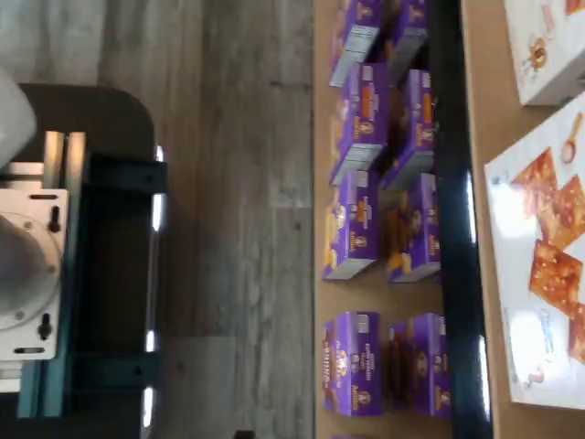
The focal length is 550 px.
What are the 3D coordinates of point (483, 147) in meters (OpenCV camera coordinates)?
(0.115, -0.051, 0.349)

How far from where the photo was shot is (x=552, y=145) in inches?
10.74

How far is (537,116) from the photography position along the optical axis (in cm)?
35.9

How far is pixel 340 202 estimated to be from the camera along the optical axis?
865 millimetres

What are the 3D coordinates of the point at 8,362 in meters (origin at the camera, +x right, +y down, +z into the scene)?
(-0.326, 0.149, 0.621)

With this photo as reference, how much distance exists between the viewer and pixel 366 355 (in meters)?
0.76

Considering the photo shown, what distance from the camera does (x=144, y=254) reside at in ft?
2.29

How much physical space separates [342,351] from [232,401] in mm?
289

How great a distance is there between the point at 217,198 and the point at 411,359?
1.573 feet

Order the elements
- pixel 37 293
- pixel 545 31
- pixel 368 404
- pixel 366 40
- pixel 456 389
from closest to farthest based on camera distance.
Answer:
pixel 545 31, pixel 456 389, pixel 37 293, pixel 368 404, pixel 366 40

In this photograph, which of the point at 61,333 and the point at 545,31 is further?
the point at 61,333

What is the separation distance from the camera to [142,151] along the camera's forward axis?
0.73 metres

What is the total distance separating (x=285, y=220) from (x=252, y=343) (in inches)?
9.56

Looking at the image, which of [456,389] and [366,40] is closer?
[456,389]

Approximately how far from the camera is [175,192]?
3.493 feet

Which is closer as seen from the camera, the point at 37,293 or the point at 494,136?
the point at 494,136

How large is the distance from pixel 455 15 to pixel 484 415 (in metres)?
0.27

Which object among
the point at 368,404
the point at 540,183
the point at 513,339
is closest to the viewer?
the point at 540,183

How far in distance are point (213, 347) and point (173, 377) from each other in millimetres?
85

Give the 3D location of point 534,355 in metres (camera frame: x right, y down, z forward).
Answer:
(0.120, 0.065, 0.285)

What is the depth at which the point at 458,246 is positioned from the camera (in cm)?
36.9

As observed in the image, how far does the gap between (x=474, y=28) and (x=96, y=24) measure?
0.98 m

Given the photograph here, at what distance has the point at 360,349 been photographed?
2.480 feet
